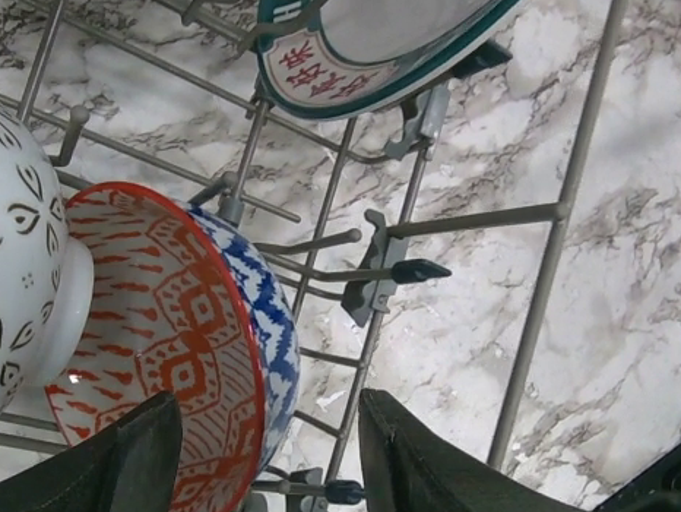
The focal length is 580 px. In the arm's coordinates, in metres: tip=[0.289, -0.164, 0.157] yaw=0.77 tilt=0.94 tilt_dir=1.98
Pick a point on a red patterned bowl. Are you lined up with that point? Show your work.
Red patterned bowl: at (168, 326)
Going straight down, the gripper lands at: (257, 398)
Offset right in the image ≈ -0.005 m
Offset up in the image ≈ 0.018 m
Image right, in the arm's axes = (cos(yaw), sin(yaw)) = (cos(0.77), sin(0.77)) = (0.718, 0.696)
Image up, in the arm's axes = (-sin(yaw), cos(yaw)) = (-0.696, 0.718)
Move = offset right · image right + offset up · image up = -0.005 · (0.718, 0.696) + 0.018 · (-0.696, 0.718) = (-0.016, 0.009) m
Target = tip + move = (0.289, -0.164) + (-0.016, 0.009) = (0.273, -0.155) m
Length of the move = √((-0.016)² + 0.009²) = 0.018 m
Lined up (within 0.02 m)? 0.018 < 0.02, so yes
